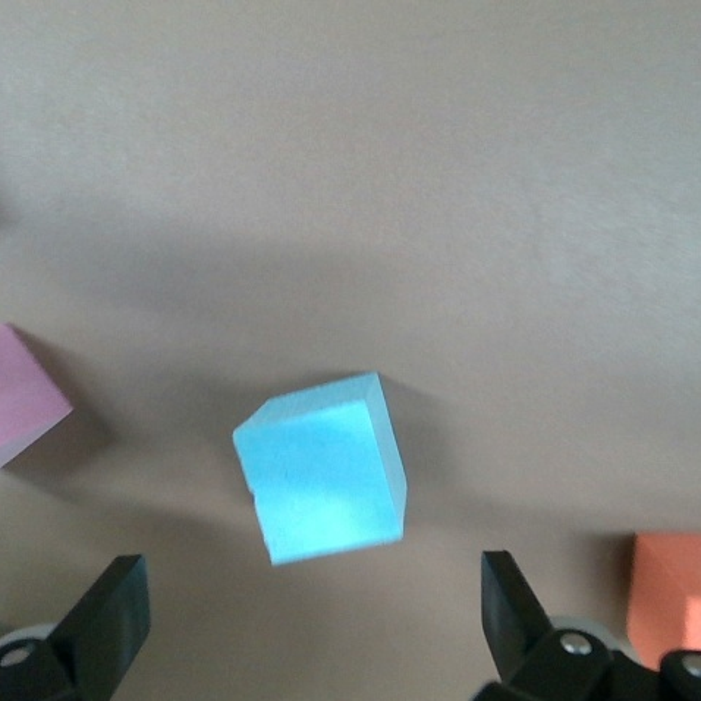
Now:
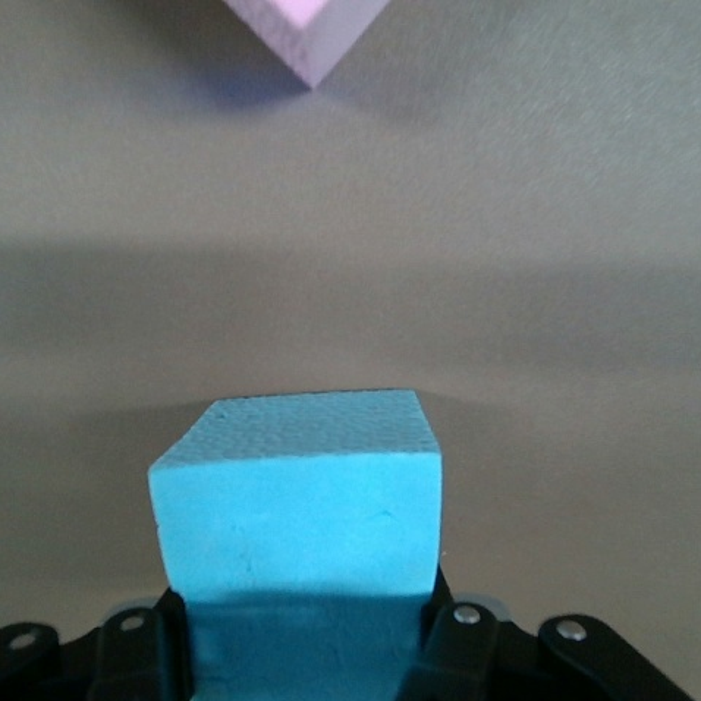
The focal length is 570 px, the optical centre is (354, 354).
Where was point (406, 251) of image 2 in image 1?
[34, 540]
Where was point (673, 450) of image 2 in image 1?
[163, 668]
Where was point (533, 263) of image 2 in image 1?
[92, 560]
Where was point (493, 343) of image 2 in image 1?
[73, 591]
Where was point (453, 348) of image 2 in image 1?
[54, 589]
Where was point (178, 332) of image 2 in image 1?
out of view
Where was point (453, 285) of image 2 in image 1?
[55, 560]
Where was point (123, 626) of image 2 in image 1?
on the gripper
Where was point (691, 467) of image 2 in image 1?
[172, 679]
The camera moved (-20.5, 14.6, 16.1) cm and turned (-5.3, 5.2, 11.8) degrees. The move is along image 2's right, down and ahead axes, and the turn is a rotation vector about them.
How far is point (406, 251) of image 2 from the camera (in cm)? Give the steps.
Same point in image 1: (34, 540)
Lens distortion: small
Corrected for the turn = (34, 540) rotated by (5.3, -5.2, -11.8) degrees = (16, 559)
Parallax in x = 16 - 406 = -390 px
Pixels from centre = 16 - 354 = -338 px
Depth = (focal length · move right - pixels from centre · move ahead) / parallax = (570 · (-20.5) - (-338) · 16.1) / (-390) = (-11685 - (-5441.8)) / (-390) = -6243.2 / (-390) = 16.0 cm
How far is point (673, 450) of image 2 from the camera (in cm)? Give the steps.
Same point in image 1: (163, 668)
Lens distortion: small
Corrected for the turn = (163, 668) rotated by (5.3, -5.2, -11.8) degrees = (177, 647)
Parallax in x = 177 - 673 = -496 px
Pixels from centre = 177 - 354 = -177 px
Depth = (focal length · move right - pixels from centre · move ahead) / parallax = (570 · (-20.5) - (-177) · 16.1) / (-496) = (-11685 - (-2849.7)) / (-496) = -8835.3 / (-496) = 17.8 cm
